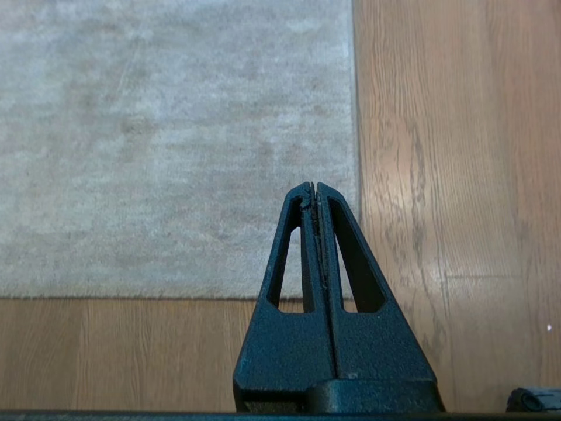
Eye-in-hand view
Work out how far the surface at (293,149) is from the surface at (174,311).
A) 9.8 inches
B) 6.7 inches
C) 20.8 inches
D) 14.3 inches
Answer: D
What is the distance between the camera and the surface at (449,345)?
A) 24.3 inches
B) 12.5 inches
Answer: A
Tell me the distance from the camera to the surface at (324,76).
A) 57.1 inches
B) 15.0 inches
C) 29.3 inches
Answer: C
